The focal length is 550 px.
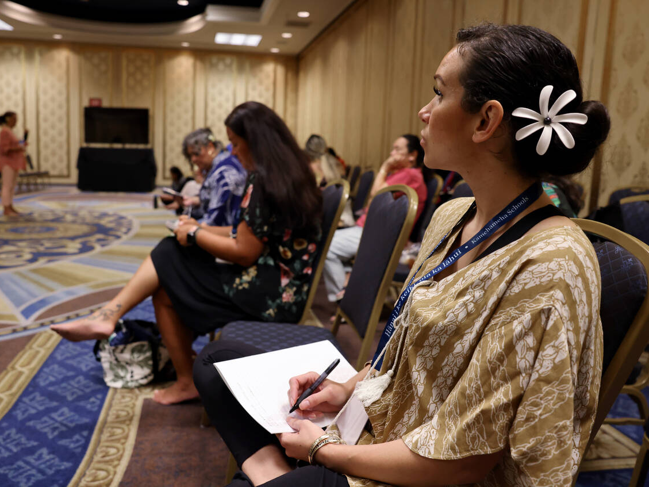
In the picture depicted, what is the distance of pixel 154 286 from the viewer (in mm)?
2171

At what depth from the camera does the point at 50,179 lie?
12787mm

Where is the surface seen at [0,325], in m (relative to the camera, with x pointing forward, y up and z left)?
(3.18, -0.47, 1.86)

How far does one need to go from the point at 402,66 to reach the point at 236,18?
15.9ft

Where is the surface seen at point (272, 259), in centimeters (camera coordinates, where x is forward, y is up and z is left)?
(212, -6, 20)

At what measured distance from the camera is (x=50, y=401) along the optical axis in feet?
7.43

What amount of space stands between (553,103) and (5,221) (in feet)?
25.4

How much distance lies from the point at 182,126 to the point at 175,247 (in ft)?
37.9

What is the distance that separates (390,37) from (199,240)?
526cm

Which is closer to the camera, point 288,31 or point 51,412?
point 51,412

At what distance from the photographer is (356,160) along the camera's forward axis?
795 centimetres

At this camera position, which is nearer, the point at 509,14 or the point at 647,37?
the point at 647,37

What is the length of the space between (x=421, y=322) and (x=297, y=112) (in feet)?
42.4

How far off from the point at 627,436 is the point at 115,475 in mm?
1851

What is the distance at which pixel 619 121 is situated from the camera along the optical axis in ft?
10.9

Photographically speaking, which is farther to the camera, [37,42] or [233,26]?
[37,42]

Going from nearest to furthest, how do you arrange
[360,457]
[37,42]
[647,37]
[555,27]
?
[360,457], [647,37], [555,27], [37,42]

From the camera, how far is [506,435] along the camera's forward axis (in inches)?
28.4

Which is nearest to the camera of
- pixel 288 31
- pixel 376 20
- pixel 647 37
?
pixel 647 37

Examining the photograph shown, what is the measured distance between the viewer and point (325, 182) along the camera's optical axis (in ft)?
16.8

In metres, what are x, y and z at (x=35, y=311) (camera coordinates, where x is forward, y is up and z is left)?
(3.44, -0.42, 1.81)

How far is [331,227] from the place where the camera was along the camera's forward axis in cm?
209

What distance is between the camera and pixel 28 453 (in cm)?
187
